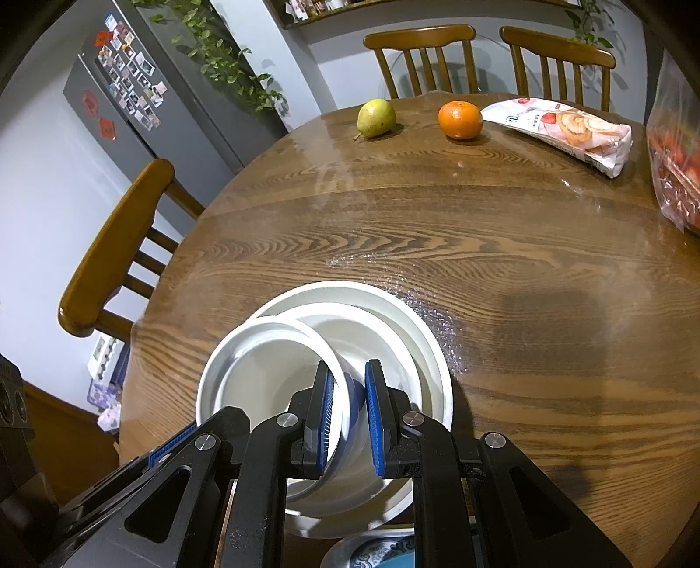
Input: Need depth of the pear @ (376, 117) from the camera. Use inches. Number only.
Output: 12.7
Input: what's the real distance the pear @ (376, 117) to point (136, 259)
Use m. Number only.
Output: 0.515
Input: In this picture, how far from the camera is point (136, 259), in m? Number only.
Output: 0.421
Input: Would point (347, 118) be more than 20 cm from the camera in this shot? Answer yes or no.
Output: yes
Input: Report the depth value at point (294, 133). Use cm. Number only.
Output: 49.5
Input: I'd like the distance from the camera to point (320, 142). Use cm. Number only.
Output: 41.5
